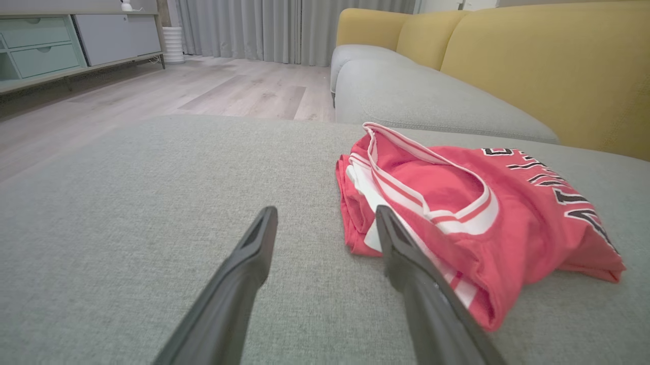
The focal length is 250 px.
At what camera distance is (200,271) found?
0.17m

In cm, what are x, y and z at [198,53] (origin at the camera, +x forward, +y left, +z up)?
(330.9, 171.6, 190.9)

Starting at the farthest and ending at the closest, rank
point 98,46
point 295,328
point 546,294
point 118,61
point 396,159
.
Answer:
point 118,61 → point 98,46 → point 396,159 → point 546,294 → point 295,328

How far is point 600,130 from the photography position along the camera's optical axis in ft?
1.92

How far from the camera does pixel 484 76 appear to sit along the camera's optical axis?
1052 mm

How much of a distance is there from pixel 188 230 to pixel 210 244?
0.99 inches

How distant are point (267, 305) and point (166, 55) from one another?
335.6cm

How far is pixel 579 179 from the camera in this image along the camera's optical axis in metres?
0.30

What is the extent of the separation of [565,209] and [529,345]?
10.1 centimetres

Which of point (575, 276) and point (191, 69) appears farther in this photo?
point (191, 69)

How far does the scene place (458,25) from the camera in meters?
1.34

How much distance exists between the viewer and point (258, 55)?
3314 mm

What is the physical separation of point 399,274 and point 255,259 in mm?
47

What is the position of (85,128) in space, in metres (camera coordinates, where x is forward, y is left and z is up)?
(1.183, 1.192, 0.329)

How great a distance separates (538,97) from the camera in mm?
767

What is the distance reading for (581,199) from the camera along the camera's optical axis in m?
0.18

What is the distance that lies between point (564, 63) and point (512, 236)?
0.88 metres

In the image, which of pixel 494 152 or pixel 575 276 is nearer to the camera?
pixel 575 276

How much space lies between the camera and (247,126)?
0.39 m

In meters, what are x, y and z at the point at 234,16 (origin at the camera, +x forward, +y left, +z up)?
(3.063, 1.139, 2.242)

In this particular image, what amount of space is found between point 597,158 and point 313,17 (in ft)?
11.41

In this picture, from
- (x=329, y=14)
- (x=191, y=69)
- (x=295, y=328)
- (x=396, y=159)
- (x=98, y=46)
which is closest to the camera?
(x=295, y=328)

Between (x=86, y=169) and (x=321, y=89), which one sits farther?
(x=321, y=89)
